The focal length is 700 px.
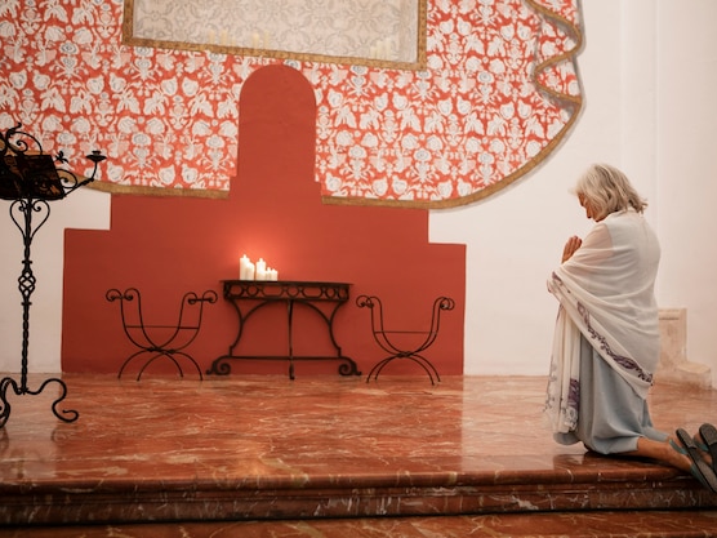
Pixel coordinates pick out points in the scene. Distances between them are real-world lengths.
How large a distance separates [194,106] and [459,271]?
2.67 m

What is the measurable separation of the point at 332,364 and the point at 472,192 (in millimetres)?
1956

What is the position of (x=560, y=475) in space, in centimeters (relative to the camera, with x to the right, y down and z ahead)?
(74, 76, 257)

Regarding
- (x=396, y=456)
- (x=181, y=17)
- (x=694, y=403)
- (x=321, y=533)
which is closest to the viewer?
(x=321, y=533)

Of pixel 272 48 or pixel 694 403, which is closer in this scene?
pixel 694 403

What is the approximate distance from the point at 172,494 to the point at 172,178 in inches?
154

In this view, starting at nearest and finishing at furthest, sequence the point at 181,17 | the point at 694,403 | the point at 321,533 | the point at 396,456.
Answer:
the point at 321,533
the point at 396,456
the point at 694,403
the point at 181,17

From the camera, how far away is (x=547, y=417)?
3021 mm

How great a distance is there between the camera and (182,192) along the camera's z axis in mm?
5828

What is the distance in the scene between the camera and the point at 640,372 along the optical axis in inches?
113

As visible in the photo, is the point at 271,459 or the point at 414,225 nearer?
the point at 271,459

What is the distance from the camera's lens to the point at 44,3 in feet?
18.8

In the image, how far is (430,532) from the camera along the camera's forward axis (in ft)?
7.59

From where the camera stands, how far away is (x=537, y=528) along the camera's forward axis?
94.2 inches

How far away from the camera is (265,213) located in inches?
234

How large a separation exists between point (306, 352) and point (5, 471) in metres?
3.58

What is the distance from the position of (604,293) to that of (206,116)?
4004 millimetres

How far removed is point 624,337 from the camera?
9.38 feet

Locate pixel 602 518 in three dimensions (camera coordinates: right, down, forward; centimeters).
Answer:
(88, 90, 253)

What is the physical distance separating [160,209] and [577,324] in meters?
3.88

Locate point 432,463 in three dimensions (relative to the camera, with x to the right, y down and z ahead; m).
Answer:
(0.28, 0.73, 2.64)

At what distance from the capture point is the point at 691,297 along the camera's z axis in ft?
18.4

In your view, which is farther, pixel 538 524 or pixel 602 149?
pixel 602 149
